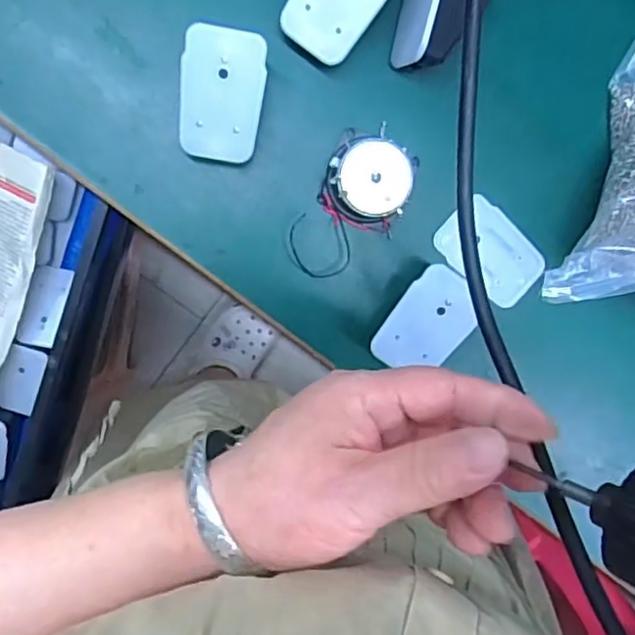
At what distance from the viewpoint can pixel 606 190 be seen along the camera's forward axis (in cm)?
39.9

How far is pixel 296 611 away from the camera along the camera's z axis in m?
0.197

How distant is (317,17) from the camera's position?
366 mm

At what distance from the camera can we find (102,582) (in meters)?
0.223

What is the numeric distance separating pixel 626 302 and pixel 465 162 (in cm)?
23.6

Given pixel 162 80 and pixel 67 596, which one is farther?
pixel 162 80

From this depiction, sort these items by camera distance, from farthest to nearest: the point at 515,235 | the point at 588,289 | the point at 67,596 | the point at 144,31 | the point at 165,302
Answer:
the point at 165,302 → the point at 515,235 → the point at 144,31 → the point at 588,289 → the point at 67,596

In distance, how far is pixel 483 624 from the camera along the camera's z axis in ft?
0.749

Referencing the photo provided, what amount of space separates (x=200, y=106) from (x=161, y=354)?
2.734 feet

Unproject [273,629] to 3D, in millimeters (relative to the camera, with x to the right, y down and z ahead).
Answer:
(-13, 91, 190)

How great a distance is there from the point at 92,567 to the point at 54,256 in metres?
0.414

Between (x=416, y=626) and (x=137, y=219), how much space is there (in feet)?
0.922

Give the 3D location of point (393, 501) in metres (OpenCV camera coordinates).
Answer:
(0.025, 0.059, 0.212)

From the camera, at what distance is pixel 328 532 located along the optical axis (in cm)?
21.2

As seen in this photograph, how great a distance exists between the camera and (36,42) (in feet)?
1.240

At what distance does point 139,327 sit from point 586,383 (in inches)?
33.30

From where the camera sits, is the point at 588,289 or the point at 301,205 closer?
the point at 588,289

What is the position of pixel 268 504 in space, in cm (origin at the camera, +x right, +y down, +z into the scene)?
(-1.6, 6.2, 21.6)

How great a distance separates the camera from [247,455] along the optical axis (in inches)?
8.92

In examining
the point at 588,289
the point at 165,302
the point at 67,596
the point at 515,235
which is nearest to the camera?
the point at 67,596

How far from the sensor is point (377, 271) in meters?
0.419

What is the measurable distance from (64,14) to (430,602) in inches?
14.28

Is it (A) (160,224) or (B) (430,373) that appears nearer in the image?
(B) (430,373)
